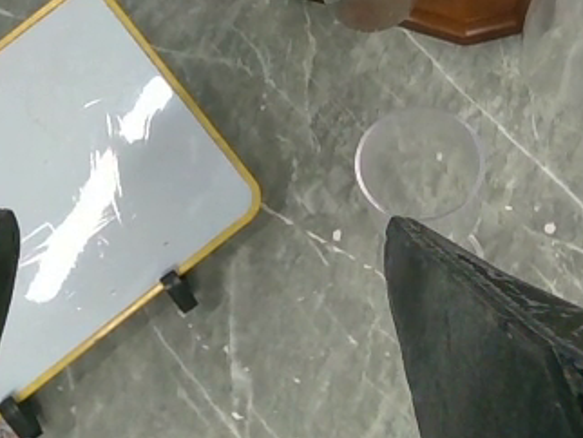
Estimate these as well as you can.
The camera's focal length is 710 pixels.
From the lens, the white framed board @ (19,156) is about 48cm away.
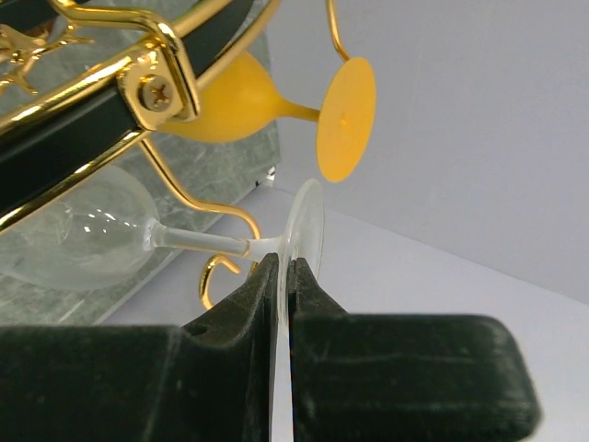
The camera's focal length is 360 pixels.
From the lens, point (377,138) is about 52cm away.
